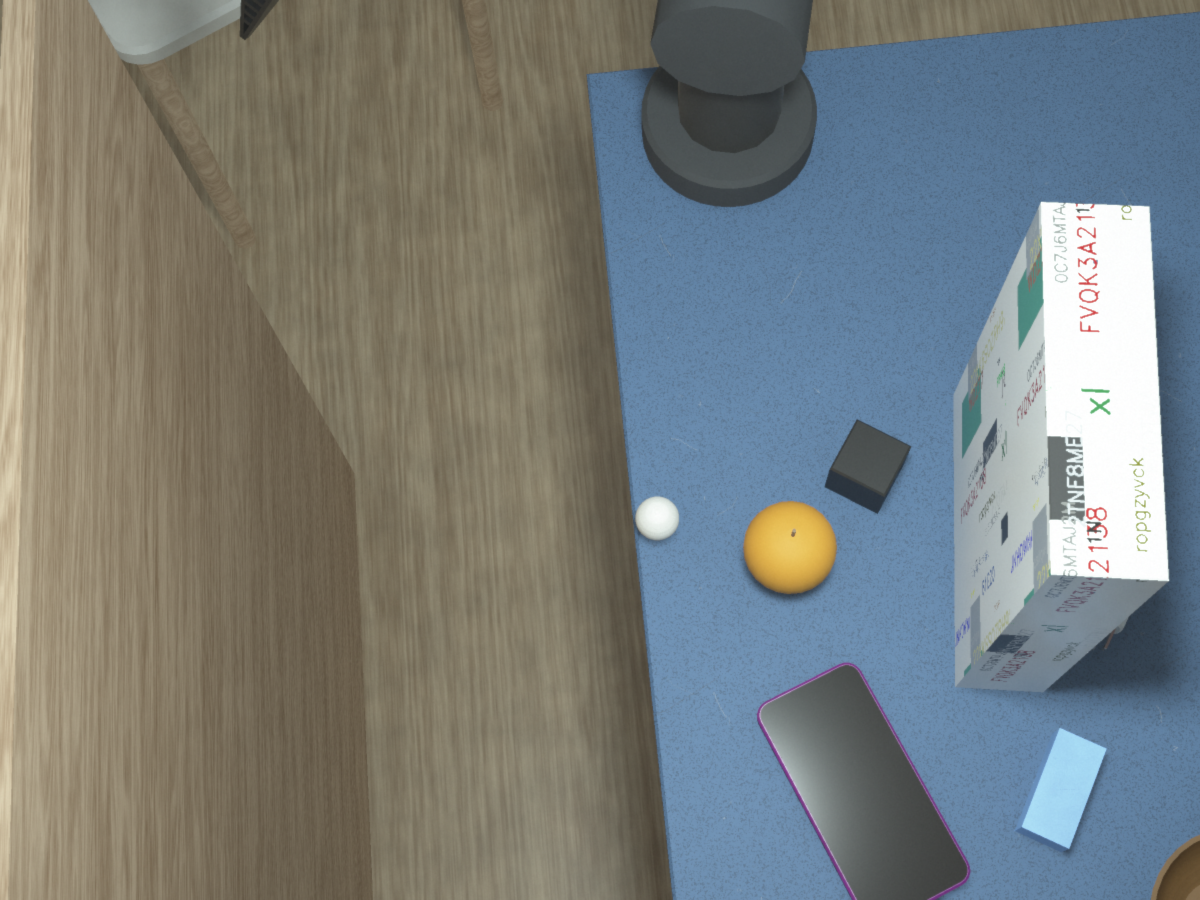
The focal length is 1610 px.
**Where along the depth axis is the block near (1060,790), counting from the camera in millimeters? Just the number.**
992

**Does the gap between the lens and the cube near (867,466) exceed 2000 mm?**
No

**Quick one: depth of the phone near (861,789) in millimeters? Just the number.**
1009

